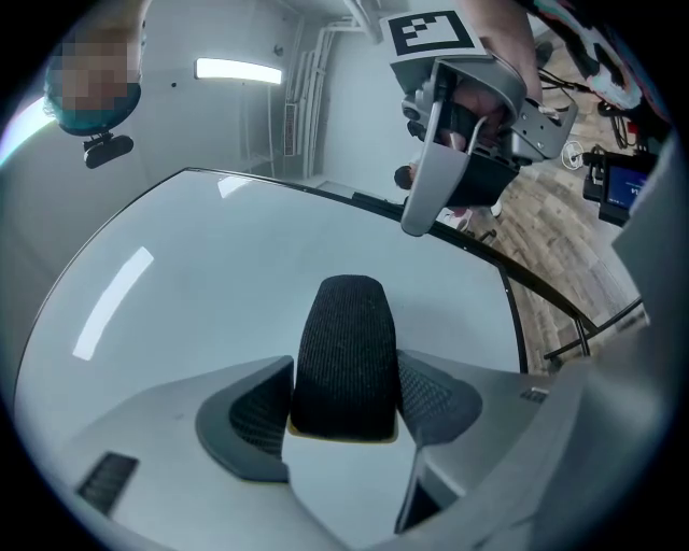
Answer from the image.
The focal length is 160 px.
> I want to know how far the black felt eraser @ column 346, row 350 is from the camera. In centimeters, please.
9.3 cm from the camera.
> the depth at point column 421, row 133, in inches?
I'd say 64.2 in.
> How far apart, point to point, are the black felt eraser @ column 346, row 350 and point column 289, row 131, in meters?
Close to 3.589 m.
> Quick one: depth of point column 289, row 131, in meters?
The depth is 2.313 m.
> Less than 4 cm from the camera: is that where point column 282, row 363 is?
No.
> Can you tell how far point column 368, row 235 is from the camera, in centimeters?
22.8 cm or so.
